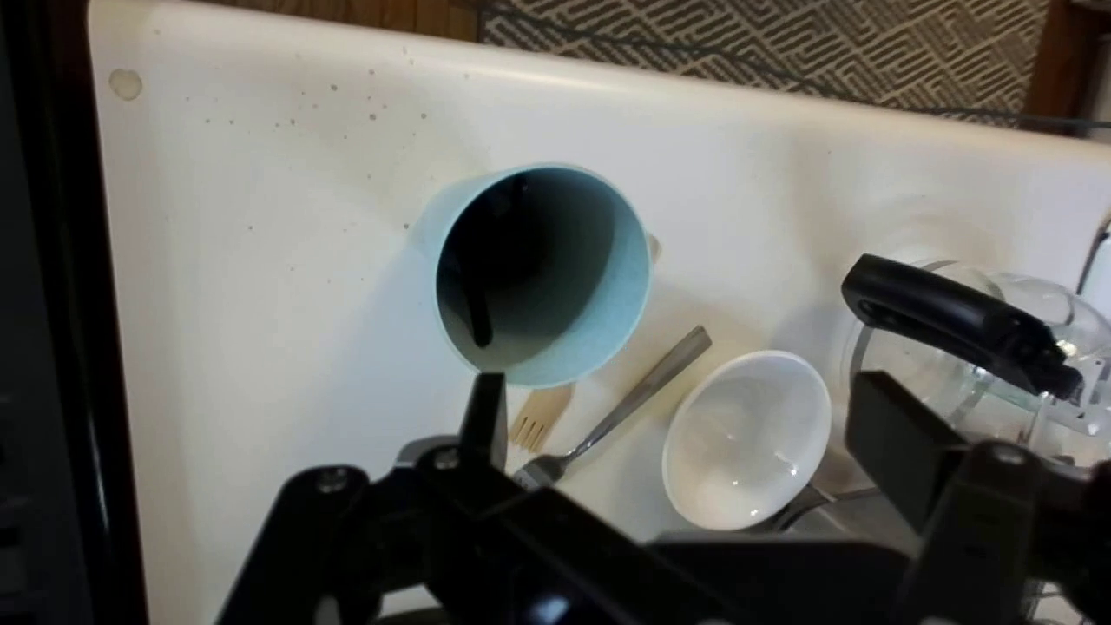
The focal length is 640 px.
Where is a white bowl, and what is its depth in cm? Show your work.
Location: (749, 441)
Endpoints: (676, 511), (816, 371)
Span in pixels = √((816 − 676)² + (511 − 371)²) = 198 px
Physical span ≈ 13.6 cm
Distance = focal length × physical span ÷ span in pixels = 640 × 13.6 ÷ 198 = 44.0 cm
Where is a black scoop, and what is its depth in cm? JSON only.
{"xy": [479, 317], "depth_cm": 31.9}
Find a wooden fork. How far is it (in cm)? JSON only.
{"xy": [541, 417], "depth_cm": 39.7}
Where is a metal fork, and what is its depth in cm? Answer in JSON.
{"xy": [641, 386], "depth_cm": 41.8}
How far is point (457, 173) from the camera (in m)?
0.34
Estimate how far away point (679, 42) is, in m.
1.33
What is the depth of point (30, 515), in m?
0.31
